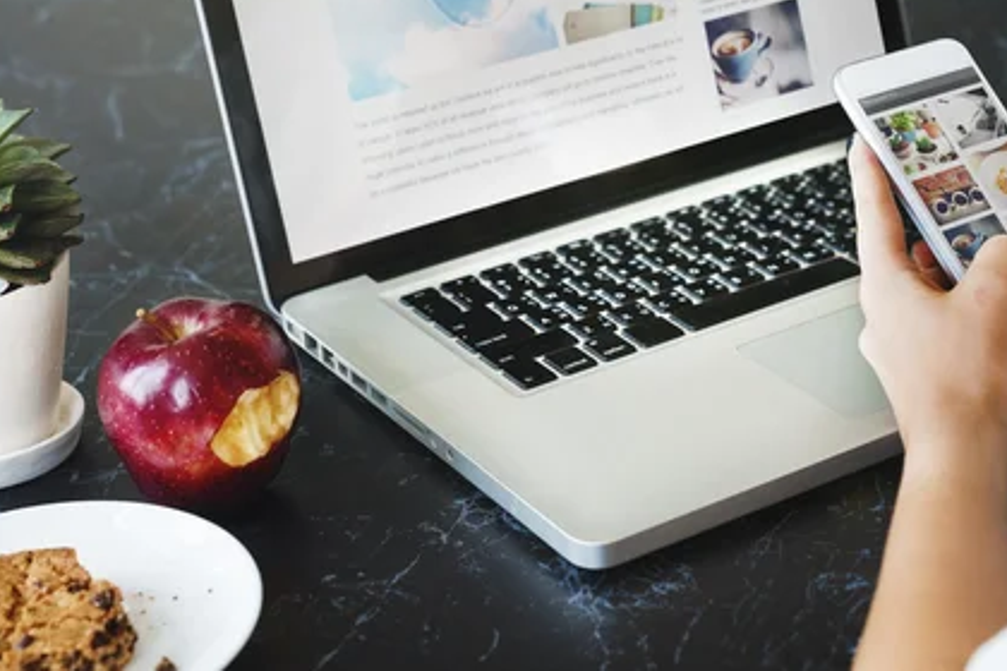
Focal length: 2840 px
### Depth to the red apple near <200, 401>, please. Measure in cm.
103.6 cm

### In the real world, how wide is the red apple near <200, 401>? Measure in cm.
7.4 cm

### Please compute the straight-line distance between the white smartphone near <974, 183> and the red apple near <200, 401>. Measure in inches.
12.1 in

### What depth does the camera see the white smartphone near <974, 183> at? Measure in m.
1.098 m

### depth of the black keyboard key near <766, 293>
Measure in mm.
1150 mm

